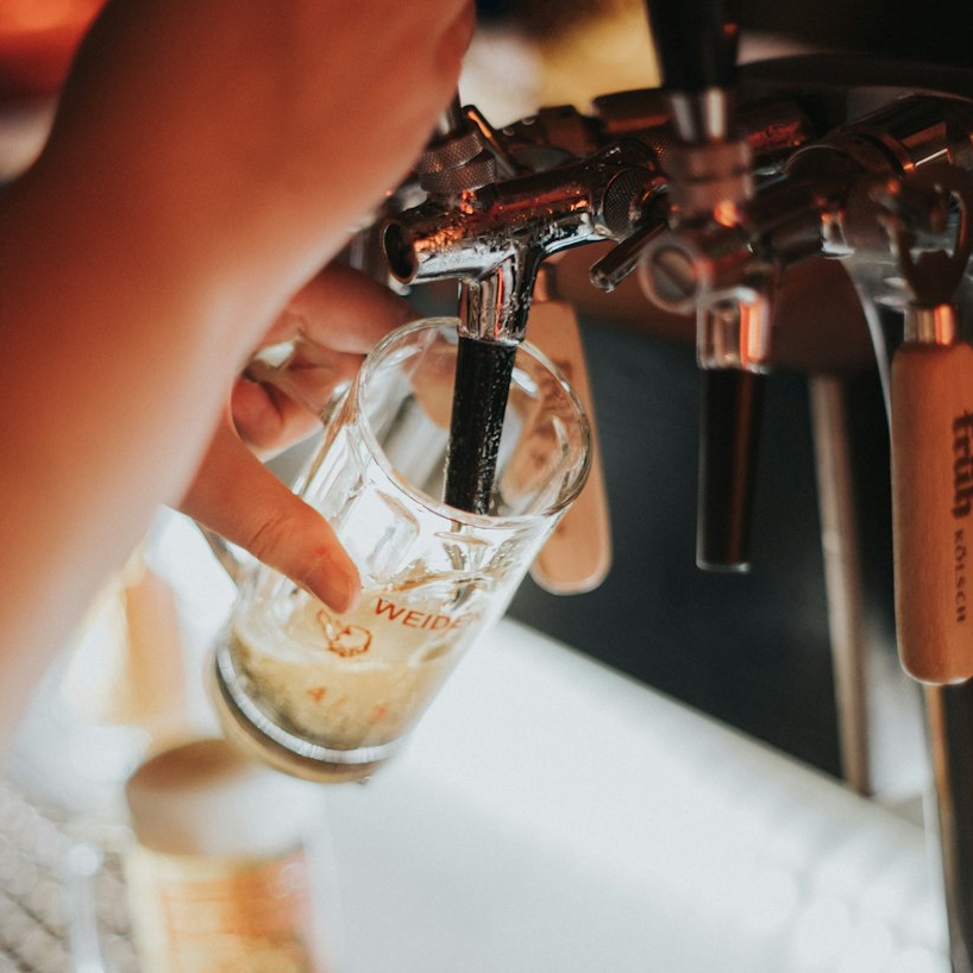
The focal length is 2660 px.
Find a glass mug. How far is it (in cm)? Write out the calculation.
Location: (399, 562)
Edges: (270, 761), (527, 345)
Apparent size = sqrt((527 - 270)**2 + (761 - 345)**2) = 489 px
Actual size ~ 11.9 cm
Depth = focal length * actual size / apparent size = 2660 * 11.9 / 489 = 64.7 cm
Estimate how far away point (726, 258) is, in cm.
51.6
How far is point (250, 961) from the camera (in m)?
0.789
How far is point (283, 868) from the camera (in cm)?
78.9
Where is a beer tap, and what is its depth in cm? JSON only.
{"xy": [700, 159], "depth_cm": 51.7}
